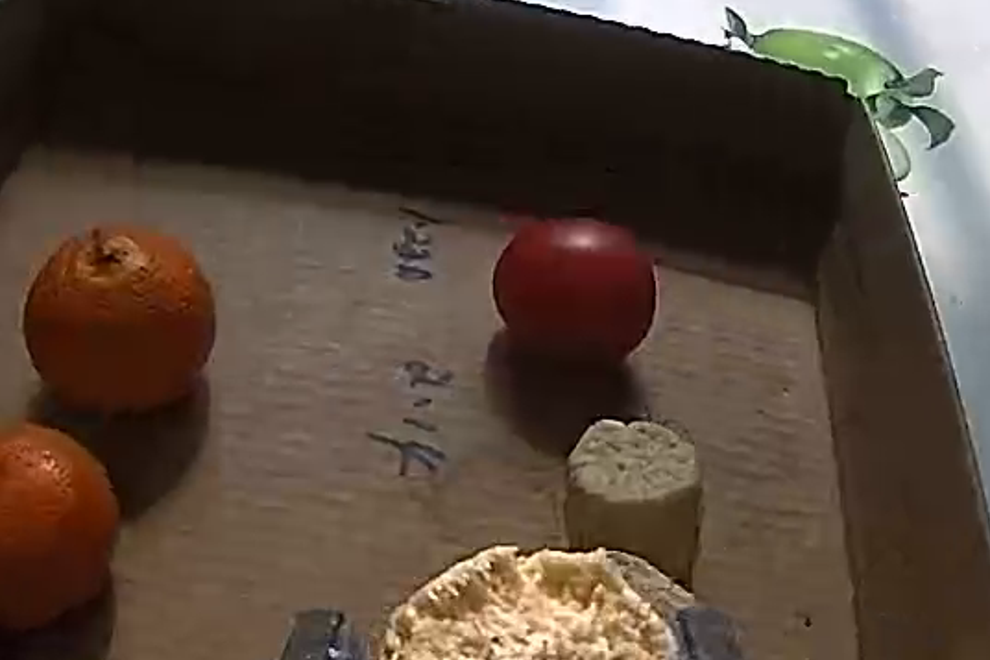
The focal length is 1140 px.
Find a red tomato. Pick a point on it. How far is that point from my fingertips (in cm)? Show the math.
Where the fingertips would meet: at (510, 639), depth: about 13.1 cm
Red tomato: at (573, 287), depth: about 21.8 cm
Forward = object depth - fingertip depth = 21.8 - 13.1 = 8.7 cm
Right of the fingertips: about 1.2 cm
Down from the fingertips: about -4.5 cm
Distance = sqrt(forward^2 + right^2 + down^2) = sqrt(8.7^2 + 1.2^2 + (-4.5)^2) = 9.9 cm
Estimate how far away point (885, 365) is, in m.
0.23
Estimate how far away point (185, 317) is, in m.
0.20
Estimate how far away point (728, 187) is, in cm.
28.0
